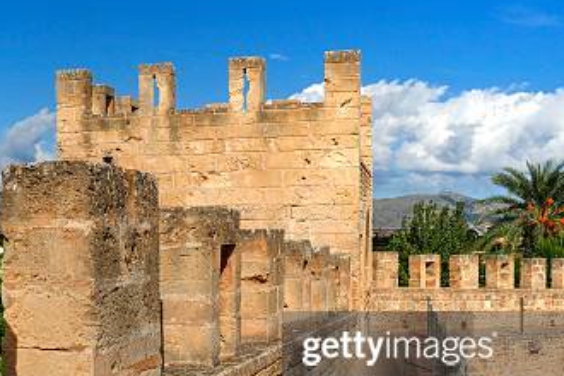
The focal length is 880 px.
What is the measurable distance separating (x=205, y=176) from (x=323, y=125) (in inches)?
85.0

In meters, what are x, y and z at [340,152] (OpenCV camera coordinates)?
(0.94, -0.56, 14.54)

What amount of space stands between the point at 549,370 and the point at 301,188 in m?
6.13

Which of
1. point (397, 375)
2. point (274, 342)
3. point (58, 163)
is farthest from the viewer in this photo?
point (397, 375)

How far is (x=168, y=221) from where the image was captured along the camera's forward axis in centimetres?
674

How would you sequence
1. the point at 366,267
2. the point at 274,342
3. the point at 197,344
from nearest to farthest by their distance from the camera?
the point at 197,344, the point at 274,342, the point at 366,267

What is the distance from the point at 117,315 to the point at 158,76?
11.0 metres

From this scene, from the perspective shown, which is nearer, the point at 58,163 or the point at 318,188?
the point at 58,163

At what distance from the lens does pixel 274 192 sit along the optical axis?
14783mm

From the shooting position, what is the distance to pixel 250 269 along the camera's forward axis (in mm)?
8725

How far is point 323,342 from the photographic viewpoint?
39.9 ft

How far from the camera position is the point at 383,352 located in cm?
1740

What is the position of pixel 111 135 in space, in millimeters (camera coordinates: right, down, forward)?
(-2985, -922, 15427)

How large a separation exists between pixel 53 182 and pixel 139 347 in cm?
116

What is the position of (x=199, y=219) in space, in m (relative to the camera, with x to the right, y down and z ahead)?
(-0.63, 0.24, 6.66)

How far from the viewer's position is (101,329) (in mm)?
4387

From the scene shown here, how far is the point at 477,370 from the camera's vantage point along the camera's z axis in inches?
627

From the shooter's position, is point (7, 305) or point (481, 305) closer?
point (7, 305)

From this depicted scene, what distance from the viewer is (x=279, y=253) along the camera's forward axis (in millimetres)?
9282

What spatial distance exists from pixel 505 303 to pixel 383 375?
962 centimetres

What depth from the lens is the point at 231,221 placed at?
7077mm

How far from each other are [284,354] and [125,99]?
7.68 meters

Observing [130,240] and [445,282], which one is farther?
[445,282]
